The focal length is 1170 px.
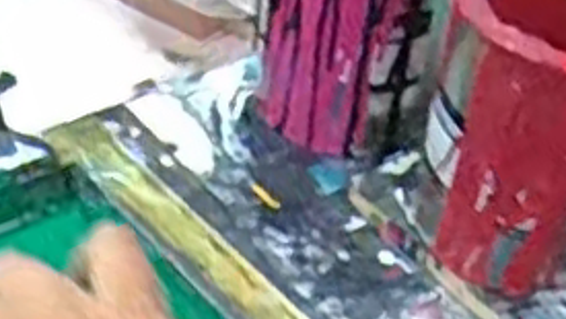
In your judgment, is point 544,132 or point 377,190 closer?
point 544,132

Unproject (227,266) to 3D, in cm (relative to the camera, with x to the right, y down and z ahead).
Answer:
(-2.5, 4.9, 53.8)

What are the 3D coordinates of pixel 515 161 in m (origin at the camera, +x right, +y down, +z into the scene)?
(0.107, 0.001, 0.538)

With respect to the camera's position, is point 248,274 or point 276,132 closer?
point 248,274

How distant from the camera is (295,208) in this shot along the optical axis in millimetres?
646

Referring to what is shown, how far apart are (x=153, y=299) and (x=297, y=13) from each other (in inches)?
10.93

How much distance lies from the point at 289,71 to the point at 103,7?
5.594 feet

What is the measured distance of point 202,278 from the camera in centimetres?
53.1

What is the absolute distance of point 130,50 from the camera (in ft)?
7.480

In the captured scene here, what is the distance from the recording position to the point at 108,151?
601 millimetres

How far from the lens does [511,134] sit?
1.743 ft

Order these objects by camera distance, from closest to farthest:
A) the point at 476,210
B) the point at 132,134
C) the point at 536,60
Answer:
the point at 536,60 → the point at 476,210 → the point at 132,134

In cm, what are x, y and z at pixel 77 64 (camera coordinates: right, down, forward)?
(-40.4, -18.7, 232.5)

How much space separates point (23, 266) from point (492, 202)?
0.240 meters

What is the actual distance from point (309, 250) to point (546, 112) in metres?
0.166

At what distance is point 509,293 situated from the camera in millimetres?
582

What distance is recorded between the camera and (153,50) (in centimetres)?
225.2

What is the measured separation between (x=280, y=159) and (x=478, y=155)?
156 mm

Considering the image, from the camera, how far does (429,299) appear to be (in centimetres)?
60.1

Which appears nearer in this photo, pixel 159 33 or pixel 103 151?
pixel 103 151

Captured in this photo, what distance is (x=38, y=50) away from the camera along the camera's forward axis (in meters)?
2.361

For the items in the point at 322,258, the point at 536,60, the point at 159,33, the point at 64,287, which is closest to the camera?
the point at 64,287

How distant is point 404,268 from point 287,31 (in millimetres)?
147
